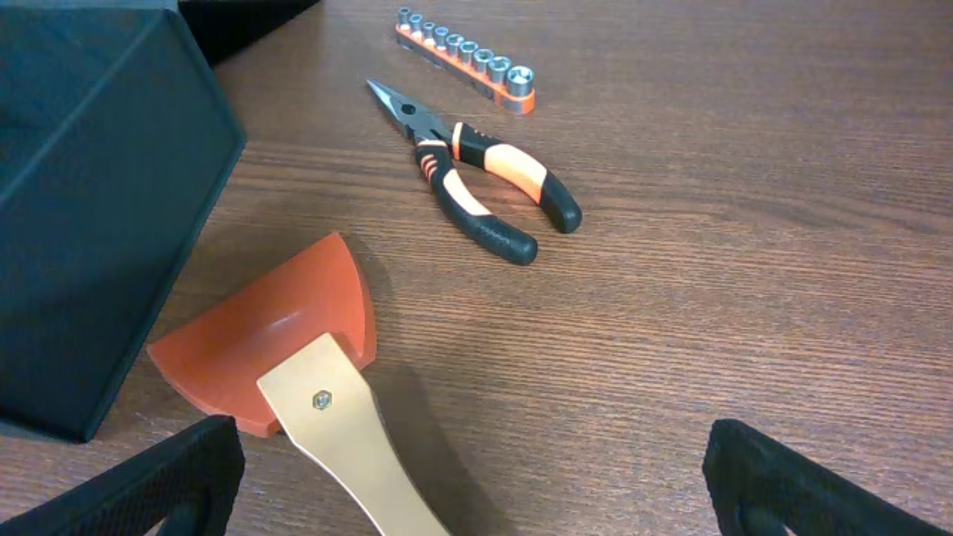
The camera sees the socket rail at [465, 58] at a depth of 302 mm.
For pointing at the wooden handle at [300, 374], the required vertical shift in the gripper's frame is down.
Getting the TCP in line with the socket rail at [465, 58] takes 6 mm left and 64 mm up.
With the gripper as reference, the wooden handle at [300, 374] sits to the left.
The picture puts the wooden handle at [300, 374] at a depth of 189 mm.
